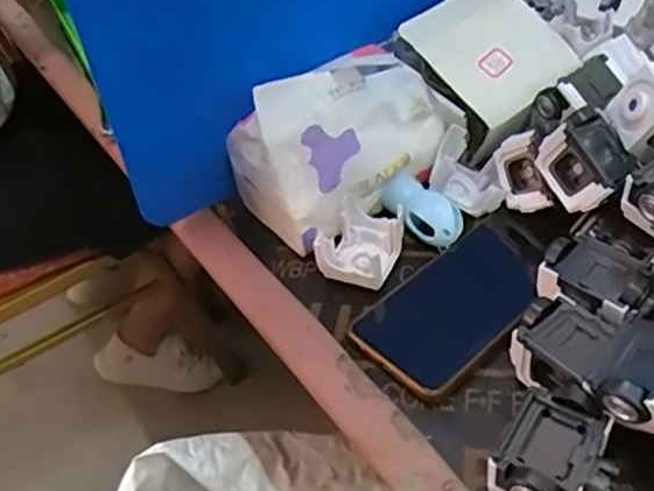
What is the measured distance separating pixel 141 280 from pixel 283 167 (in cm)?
70.0

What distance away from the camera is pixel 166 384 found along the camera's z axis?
127.4cm

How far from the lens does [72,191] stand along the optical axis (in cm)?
112.3

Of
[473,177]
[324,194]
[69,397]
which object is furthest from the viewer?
[69,397]

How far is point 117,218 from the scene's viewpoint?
4.066 ft

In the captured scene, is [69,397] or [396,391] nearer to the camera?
[396,391]

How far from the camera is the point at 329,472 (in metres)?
0.61

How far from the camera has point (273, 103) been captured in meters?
0.47

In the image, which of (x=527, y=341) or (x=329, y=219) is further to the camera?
(x=329, y=219)

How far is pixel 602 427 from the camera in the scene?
13.17 inches

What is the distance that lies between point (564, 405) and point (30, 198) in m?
0.94

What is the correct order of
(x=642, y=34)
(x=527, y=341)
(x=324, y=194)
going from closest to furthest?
(x=527, y=341) → (x=324, y=194) → (x=642, y=34)

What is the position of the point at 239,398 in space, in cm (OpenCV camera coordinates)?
(-15.6, 27.5, 126.8)

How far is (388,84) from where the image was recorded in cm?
50.0

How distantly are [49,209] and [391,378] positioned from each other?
0.86 m

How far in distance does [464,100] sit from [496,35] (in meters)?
0.07

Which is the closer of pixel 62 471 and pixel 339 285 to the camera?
pixel 339 285

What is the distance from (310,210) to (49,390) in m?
1.22

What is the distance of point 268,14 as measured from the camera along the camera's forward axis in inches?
22.57

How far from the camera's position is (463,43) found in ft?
1.75

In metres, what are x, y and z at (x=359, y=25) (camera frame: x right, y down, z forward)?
(0.032, -0.212, 0.663)

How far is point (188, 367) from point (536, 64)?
0.92 metres

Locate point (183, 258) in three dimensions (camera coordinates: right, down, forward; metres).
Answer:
(-0.226, 0.020, 1.115)
